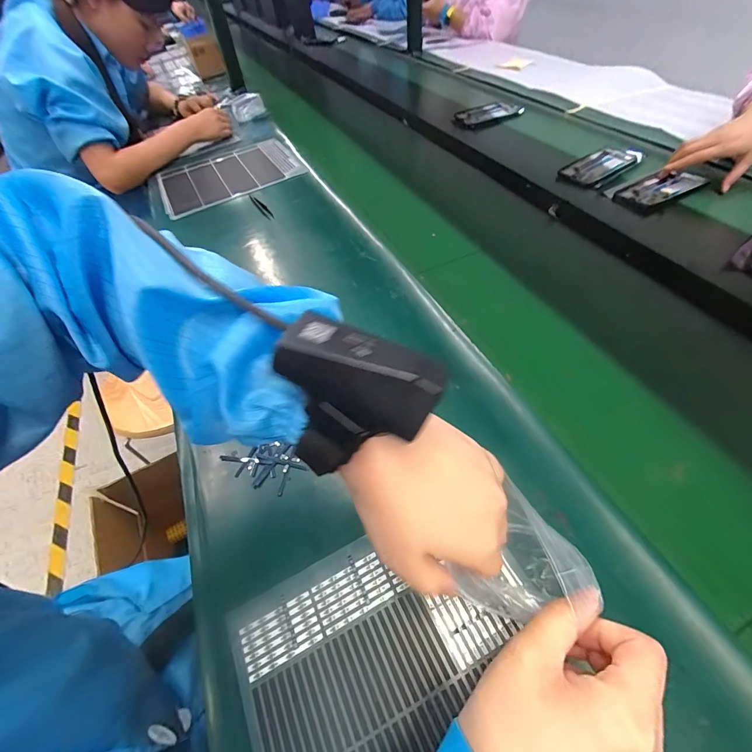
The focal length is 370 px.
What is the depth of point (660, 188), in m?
0.66
